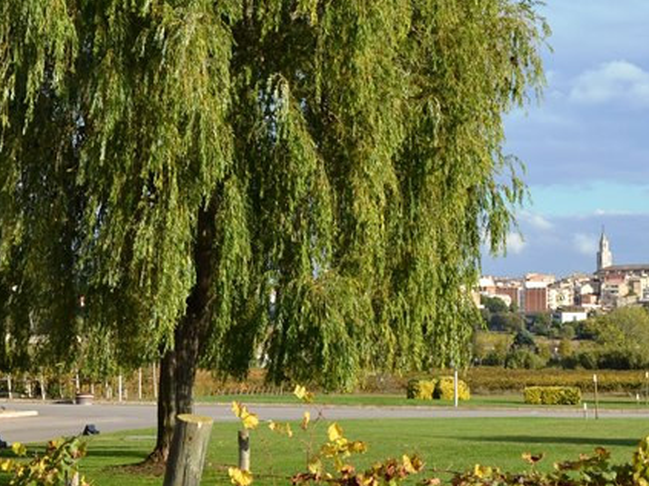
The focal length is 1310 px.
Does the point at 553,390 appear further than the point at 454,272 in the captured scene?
Yes

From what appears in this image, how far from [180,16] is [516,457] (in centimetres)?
1206

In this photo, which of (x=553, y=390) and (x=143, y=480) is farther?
(x=553, y=390)

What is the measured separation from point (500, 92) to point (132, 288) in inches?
263

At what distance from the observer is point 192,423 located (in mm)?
4530

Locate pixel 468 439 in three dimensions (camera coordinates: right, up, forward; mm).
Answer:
(3315, -4520, 30366)

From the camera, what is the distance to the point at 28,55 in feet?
50.6

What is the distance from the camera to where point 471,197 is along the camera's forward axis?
1930 centimetres

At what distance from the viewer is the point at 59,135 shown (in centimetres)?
1619

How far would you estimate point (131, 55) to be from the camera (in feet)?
51.0

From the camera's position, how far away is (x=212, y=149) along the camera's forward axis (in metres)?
15.4

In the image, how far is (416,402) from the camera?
59.1m

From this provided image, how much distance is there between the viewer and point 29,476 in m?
4.48

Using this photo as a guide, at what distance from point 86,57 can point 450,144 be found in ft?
16.4

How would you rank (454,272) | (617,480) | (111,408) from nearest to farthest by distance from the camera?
(617,480)
(454,272)
(111,408)

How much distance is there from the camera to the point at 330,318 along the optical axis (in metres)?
16.4

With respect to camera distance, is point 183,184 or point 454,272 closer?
point 183,184

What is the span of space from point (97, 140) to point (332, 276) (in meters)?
3.43

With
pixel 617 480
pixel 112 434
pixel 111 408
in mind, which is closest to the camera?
pixel 617 480

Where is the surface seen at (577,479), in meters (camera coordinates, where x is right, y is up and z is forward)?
(0.95, -0.89, 4.97)

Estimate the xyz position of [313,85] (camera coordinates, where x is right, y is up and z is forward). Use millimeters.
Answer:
(-135, 1961, 16249)

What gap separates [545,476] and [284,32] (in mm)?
11868

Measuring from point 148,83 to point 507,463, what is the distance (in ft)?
34.5
